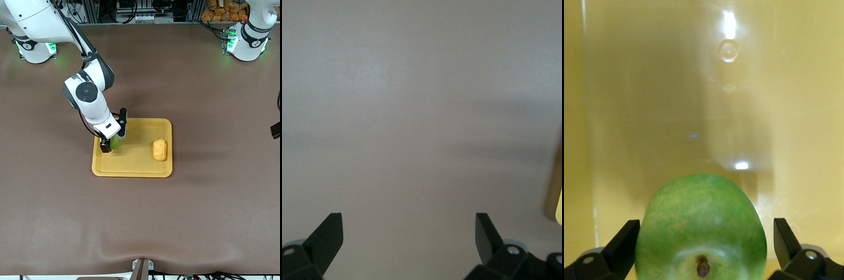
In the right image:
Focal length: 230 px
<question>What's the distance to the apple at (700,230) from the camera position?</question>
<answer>roughly 11.3cm</answer>
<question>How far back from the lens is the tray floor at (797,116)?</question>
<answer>roughly 17.8cm</answer>
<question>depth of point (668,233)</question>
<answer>roughly 11.5cm</answer>
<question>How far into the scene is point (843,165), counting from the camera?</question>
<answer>roughly 18.1cm</answer>
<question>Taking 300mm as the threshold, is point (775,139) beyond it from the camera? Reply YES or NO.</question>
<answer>NO</answer>
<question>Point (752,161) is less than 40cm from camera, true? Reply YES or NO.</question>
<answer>YES</answer>
